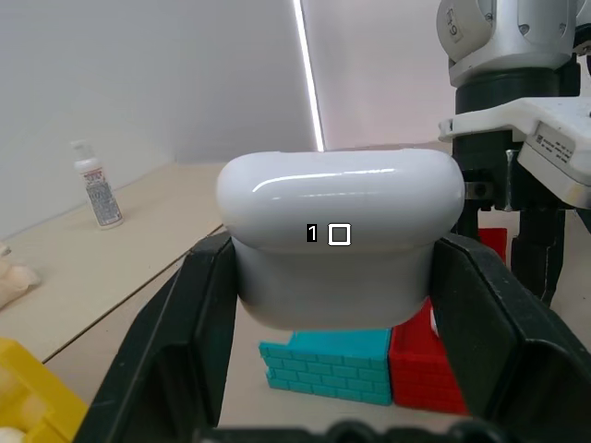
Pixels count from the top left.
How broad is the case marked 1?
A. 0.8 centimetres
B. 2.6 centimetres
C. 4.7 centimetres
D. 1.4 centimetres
C. 4.7 centimetres
